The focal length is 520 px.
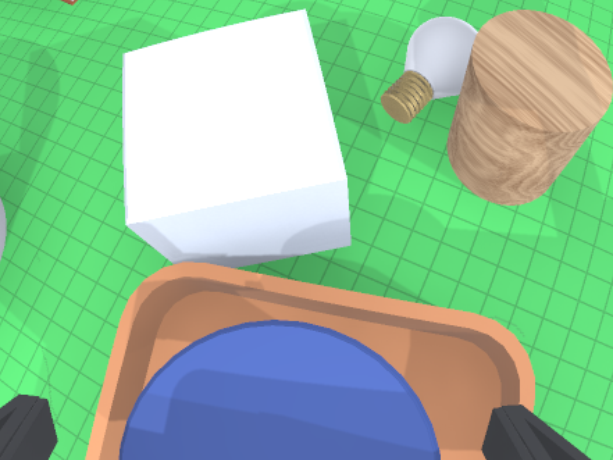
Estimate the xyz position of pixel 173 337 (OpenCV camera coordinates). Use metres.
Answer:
(-0.045, 0.036, 0.171)

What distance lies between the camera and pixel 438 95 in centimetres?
17.8

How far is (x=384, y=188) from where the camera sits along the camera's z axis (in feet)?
0.60

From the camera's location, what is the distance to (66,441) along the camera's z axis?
0.539 ft

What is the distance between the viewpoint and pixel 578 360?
6.18 inches

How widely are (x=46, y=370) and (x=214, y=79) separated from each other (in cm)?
12.3

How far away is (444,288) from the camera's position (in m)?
0.17

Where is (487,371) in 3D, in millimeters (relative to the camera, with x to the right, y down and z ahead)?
(58, 45, 157)

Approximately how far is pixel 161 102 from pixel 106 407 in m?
0.09

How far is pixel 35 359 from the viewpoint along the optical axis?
0.17m

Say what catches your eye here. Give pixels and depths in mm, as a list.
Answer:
- block (232, 146): 130 mm
- cylinder (280, 455): 78 mm
- bulb (431, 67): 171 mm

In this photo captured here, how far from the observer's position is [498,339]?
14.0cm

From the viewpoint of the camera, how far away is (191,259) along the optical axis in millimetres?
161

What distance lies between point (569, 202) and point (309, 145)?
0.11 metres
